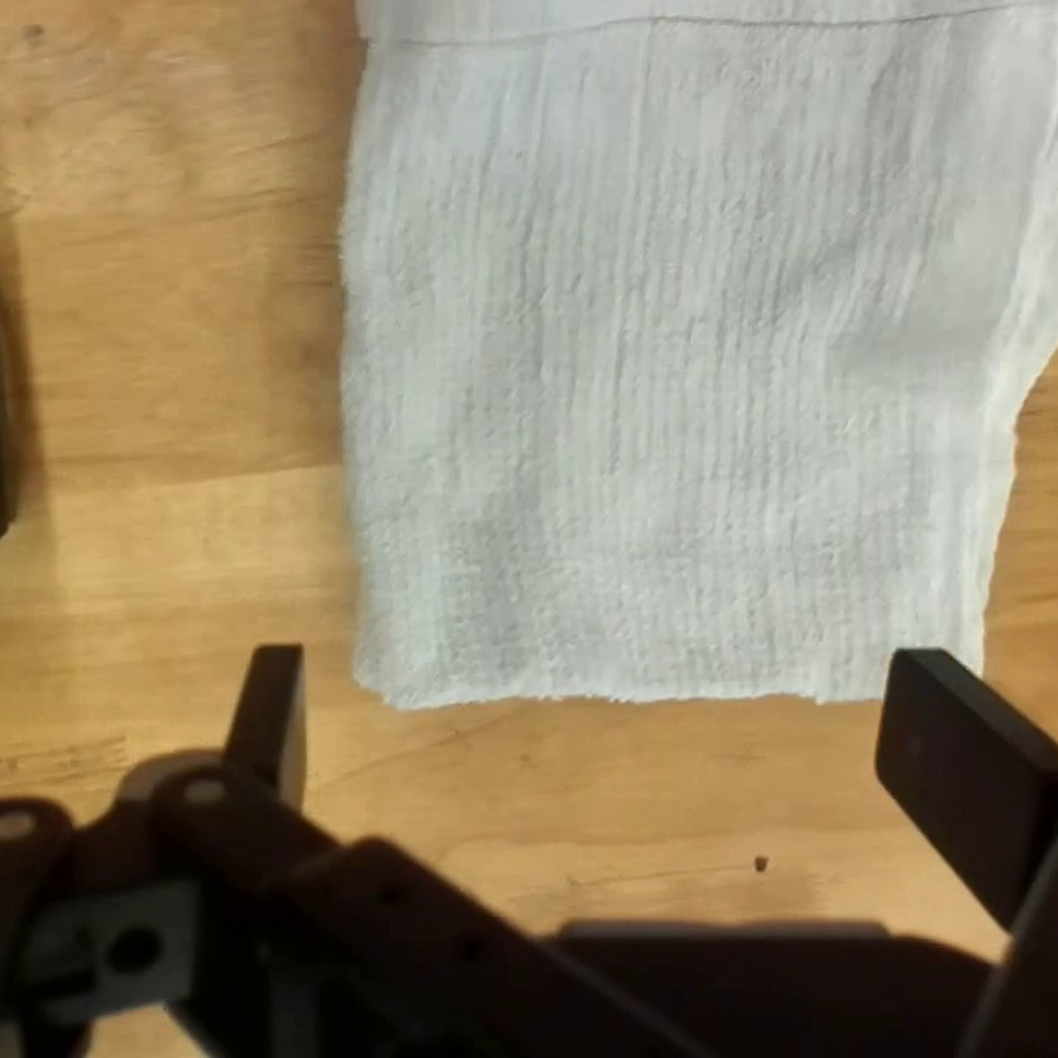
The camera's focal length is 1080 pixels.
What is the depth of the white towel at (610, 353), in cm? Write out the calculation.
Actual span ≈ 18.9 cm
Edge pixels: (344, 353), (1049, 353)
Span in the image = 1049 − 344 = 705 px
Depth = focal length × actual span / span in the image = 1080 × 18.9 / 705 = 29.0 cm
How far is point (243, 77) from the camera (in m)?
0.280
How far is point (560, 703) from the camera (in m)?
0.339
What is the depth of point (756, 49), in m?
0.265
